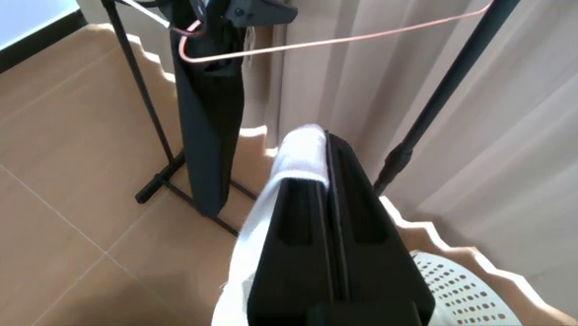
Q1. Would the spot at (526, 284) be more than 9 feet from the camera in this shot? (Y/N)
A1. N

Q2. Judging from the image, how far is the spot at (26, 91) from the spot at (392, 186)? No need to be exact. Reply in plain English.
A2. The segment joining the spot at (26, 91) and the spot at (392, 186) has a length of 6 feet.

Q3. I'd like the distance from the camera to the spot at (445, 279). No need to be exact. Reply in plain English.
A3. From the lens, the spot at (445, 279) is about 3 feet away.

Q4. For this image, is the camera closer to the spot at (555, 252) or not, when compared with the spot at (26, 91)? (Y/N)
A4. Y

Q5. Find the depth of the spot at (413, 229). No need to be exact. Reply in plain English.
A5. Looking through the camera, the spot at (413, 229) is about 4 feet away.

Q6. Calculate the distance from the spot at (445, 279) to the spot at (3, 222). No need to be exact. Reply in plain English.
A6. The actual distance between the spot at (445, 279) and the spot at (3, 222) is close to 5 feet.

